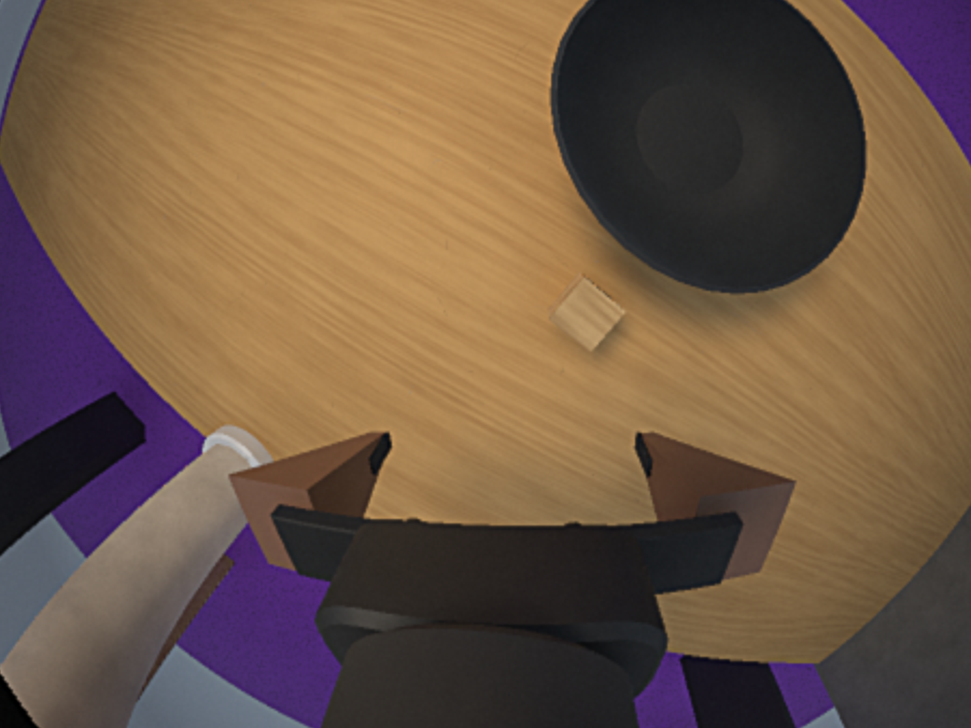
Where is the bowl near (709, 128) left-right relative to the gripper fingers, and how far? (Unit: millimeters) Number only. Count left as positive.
-120
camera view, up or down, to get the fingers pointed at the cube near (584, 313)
up
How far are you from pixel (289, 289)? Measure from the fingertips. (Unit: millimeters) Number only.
217
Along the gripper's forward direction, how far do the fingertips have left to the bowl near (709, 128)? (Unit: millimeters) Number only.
119
